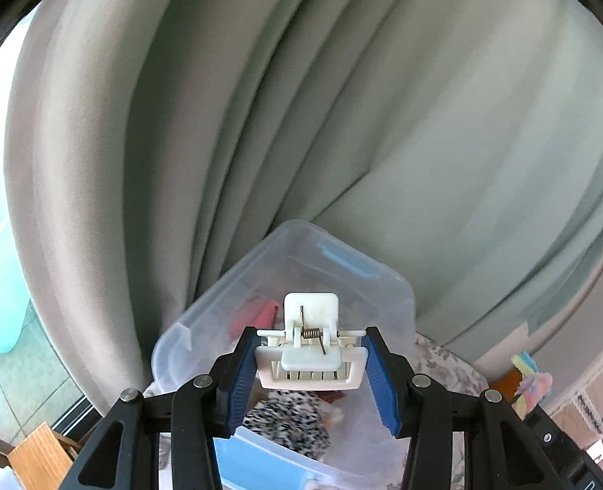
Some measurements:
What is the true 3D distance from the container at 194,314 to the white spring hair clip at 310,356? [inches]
Around 5.8 inches.
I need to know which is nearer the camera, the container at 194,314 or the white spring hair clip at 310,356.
The white spring hair clip.
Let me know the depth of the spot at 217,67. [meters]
Around 0.144 meters.
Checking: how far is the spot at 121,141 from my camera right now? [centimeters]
Around 13.9 centimeters.
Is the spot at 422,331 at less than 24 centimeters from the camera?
No.
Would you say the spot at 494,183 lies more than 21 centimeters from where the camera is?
Yes.
